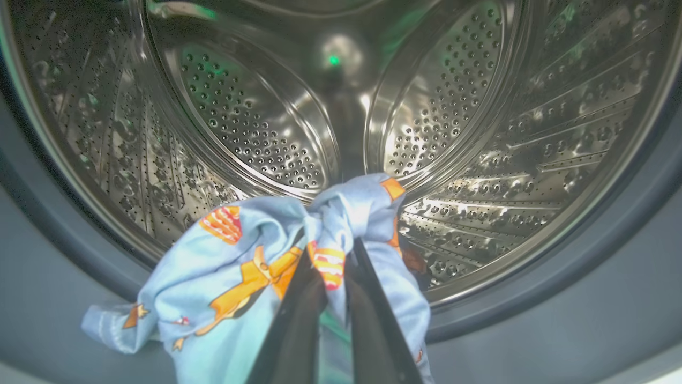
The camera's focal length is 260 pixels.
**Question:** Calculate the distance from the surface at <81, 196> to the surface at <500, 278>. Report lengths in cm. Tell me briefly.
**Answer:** 27.6cm

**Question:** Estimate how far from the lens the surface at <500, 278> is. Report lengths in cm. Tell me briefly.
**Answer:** It's 16.8cm away.

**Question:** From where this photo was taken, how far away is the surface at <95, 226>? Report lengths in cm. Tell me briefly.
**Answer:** It's about 16.1cm away.

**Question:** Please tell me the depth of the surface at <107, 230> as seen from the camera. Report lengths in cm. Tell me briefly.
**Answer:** Estimated at 16.7cm.

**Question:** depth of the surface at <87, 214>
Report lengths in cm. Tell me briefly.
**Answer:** The depth is 16.0cm.

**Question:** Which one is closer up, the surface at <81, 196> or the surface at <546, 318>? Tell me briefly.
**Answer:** It's the surface at <546, 318>.

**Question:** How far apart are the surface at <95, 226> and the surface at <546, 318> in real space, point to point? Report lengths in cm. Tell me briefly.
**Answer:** They're about 27.2cm apart.

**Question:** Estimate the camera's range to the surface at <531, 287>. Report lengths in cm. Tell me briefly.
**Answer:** It's 15.2cm away.

